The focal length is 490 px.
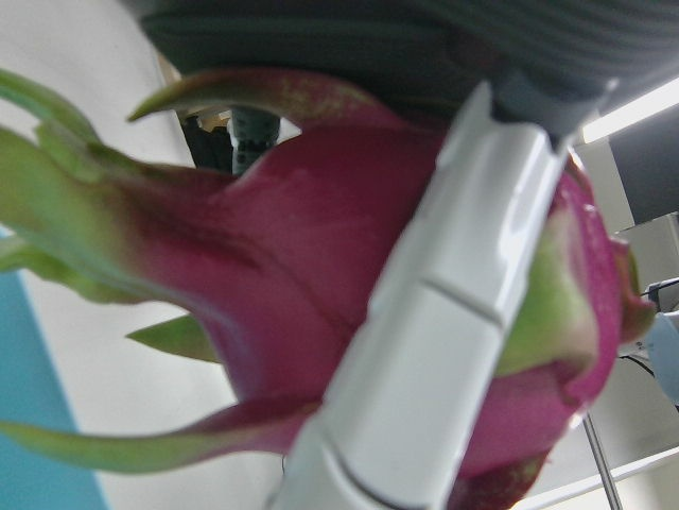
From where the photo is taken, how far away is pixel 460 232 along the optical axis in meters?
0.067

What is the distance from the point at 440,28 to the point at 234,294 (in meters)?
0.061

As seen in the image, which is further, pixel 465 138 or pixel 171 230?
pixel 171 230

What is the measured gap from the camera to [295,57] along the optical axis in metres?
0.094

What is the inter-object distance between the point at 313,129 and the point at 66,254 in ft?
0.181

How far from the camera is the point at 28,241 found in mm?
101

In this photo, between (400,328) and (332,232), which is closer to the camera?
(400,328)

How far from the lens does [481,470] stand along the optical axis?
102mm

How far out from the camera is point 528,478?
0.125m

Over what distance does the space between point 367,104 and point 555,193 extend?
39 millimetres

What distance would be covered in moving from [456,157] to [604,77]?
23mm

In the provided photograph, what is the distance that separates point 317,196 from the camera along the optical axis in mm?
92

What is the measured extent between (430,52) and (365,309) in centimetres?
4.8

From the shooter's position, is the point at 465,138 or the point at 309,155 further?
the point at 309,155

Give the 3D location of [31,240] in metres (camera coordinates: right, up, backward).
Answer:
(-0.062, 0.002, -0.098)

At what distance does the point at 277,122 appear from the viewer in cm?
13.3

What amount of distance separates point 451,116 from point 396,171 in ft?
0.064

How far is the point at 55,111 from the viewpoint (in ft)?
0.424

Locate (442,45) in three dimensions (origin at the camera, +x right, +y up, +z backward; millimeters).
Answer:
(18, 36, -85)

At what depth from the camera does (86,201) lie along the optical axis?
94 millimetres

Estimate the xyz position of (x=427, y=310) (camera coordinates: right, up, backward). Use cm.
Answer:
(1.1, -0.8, -6.5)
